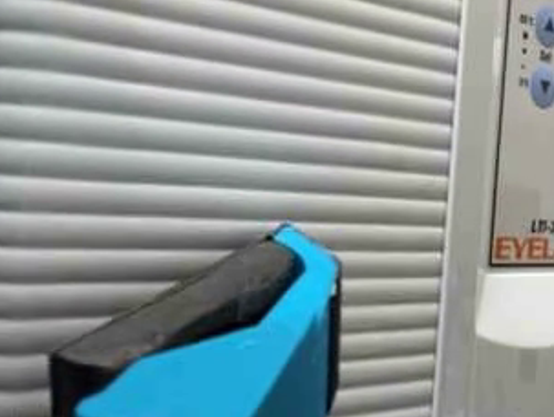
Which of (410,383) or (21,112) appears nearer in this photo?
(21,112)

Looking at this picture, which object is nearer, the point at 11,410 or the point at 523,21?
the point at 11,410

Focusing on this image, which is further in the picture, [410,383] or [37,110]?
[410,383]

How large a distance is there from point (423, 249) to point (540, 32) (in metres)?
0.076

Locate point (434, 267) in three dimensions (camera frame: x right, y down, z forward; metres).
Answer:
(0.043, 0.016, 0.222)

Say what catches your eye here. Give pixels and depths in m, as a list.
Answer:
- door [218,101]: 0.175 m
- control panel [538,83]: 0.239 m

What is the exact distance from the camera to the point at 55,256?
16.0 cm

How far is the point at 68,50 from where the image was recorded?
0.520 feet

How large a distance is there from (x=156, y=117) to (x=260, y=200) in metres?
0.031

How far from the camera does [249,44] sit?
0.178 meters

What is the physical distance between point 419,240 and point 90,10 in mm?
105

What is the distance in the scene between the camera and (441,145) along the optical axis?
0.218 metres

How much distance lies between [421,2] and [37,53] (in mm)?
99

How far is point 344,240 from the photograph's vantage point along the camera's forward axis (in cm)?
20.1

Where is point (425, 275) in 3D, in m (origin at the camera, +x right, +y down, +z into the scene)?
(0.040, 0.018, 0.220)

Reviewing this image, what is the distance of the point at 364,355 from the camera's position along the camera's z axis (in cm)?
20.8

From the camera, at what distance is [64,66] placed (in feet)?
0.520

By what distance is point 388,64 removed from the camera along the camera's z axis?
202mm
